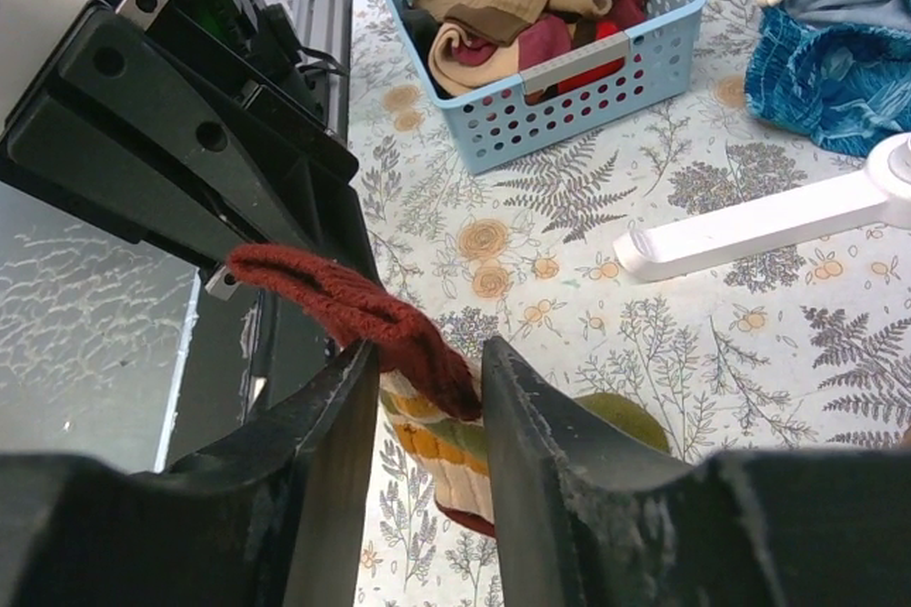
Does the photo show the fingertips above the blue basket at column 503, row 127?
no

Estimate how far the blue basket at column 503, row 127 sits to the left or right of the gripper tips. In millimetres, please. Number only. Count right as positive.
+55

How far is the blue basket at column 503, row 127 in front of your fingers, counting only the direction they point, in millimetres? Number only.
309

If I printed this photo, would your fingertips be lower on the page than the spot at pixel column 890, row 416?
no

